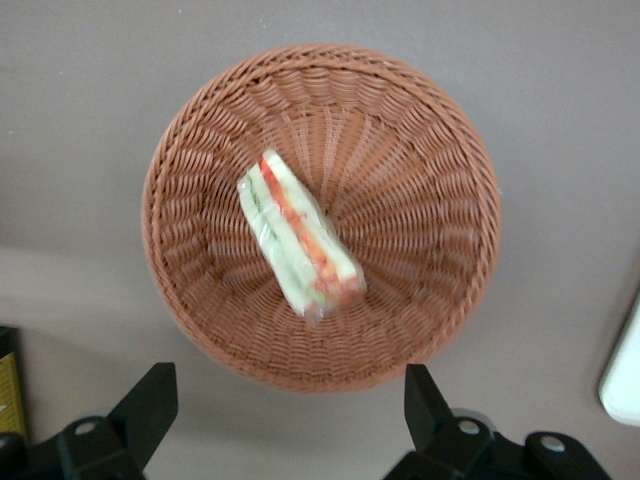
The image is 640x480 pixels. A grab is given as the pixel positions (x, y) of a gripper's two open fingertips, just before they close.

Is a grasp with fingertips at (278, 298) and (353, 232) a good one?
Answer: Yes

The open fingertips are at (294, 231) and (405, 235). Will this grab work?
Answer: No

